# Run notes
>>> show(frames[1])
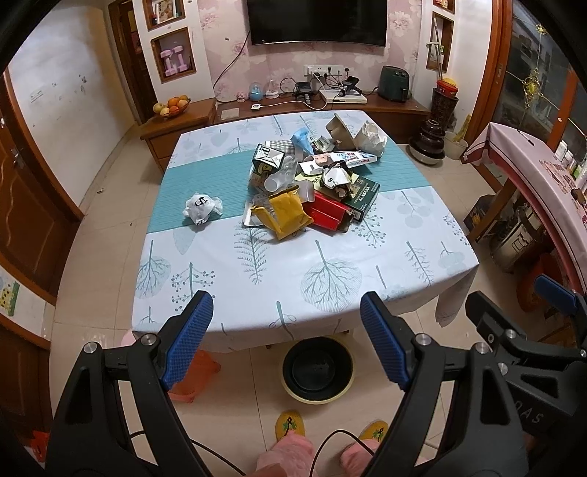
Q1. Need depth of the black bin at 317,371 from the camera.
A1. 760 mm

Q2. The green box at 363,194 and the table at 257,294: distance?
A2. 266 mm

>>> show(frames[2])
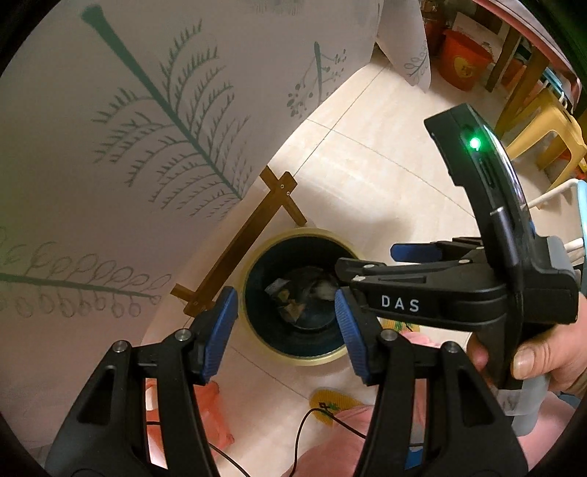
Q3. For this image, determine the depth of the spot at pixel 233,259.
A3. 503 mm

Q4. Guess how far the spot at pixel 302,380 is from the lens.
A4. 537 mm

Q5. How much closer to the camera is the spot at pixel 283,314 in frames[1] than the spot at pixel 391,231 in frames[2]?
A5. 319 mm

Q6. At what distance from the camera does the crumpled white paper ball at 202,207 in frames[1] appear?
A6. 404 mm

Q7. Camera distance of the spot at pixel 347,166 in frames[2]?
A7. 728 mm

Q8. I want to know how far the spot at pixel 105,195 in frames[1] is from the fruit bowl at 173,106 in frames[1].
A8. 1151 mm

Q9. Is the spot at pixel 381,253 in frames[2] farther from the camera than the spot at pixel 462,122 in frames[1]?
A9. no

